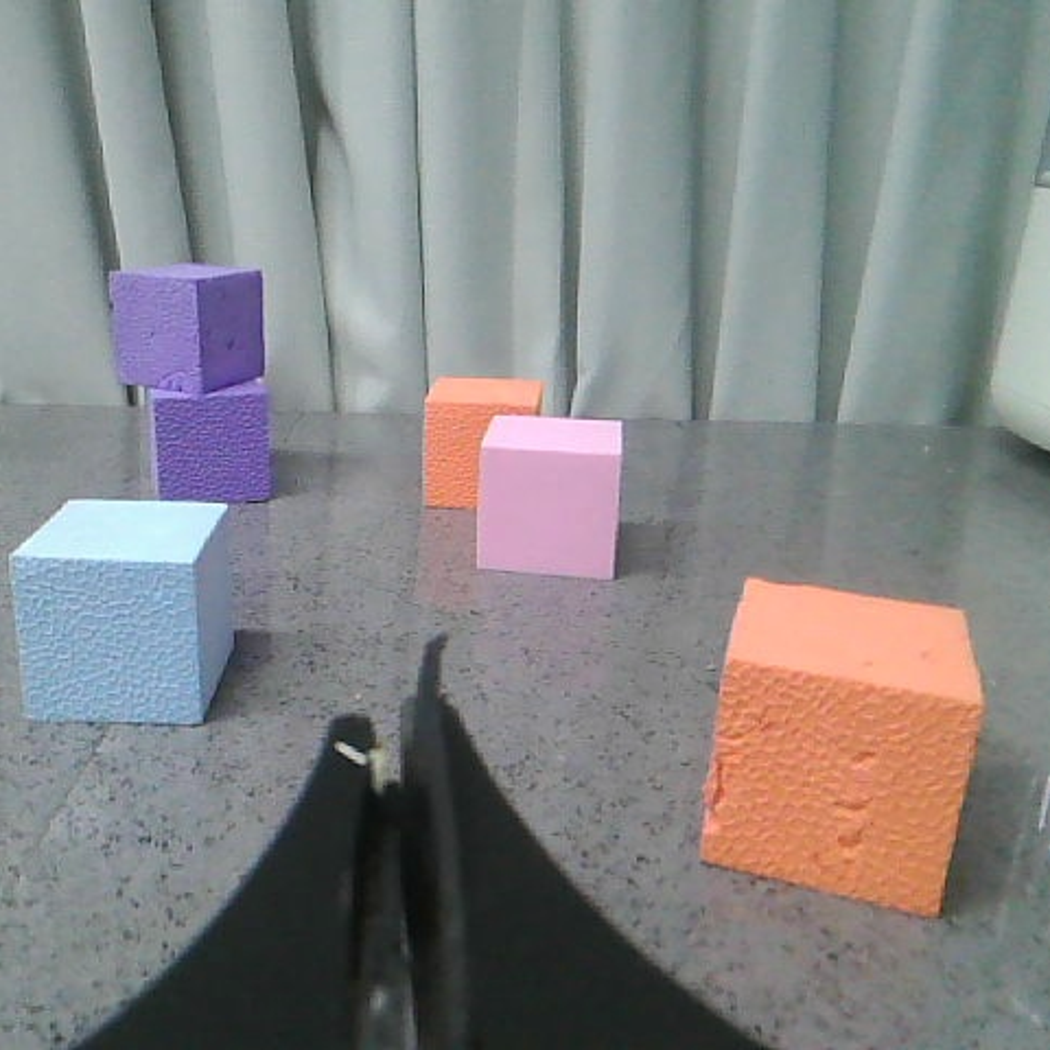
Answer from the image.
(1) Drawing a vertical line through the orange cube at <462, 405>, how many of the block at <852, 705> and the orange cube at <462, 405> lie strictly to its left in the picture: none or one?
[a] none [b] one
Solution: a
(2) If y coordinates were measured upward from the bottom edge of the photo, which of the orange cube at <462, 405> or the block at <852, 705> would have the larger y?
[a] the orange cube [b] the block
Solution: a
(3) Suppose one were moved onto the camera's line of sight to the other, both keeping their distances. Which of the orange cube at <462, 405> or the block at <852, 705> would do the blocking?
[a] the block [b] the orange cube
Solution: a
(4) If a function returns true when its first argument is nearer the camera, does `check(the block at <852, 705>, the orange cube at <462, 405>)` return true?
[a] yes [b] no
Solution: a
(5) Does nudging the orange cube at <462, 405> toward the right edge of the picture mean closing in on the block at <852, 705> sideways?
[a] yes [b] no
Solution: a
